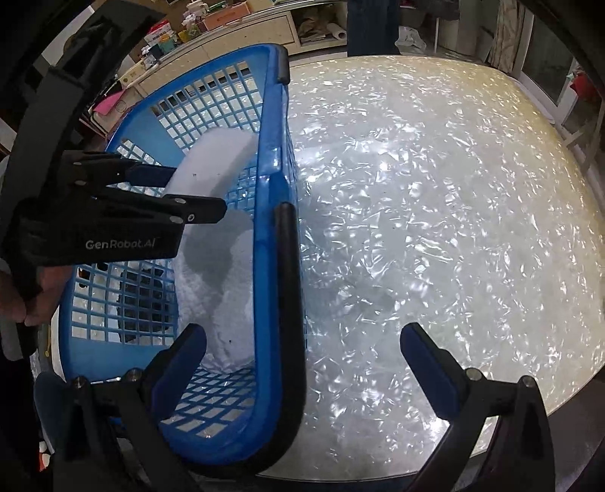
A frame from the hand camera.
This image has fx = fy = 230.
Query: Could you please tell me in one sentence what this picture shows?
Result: A black gripper reaches into a blue plastic basket holding white items, which sits on a shiny, pearl-patterned table.
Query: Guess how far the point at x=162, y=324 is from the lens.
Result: 18.9 centimetres.
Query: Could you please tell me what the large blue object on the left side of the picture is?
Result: It is a plastic basket with a lattice of holes in its sides.
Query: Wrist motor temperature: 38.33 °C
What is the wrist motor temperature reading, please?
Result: The wrist motor temperature is 38.33 °C.
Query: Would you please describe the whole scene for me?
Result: A blue plastic basket with white items inside stands on a shiny, pale table with a pearly pattern. Black gripper parts are visible around it, including one marked GenRobot.AI on the left, where part of a person's hand can also be seen. In the background there is a cluttered counter with drawers, along with other household items.
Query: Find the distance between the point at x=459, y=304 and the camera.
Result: 16.5 centimetres.
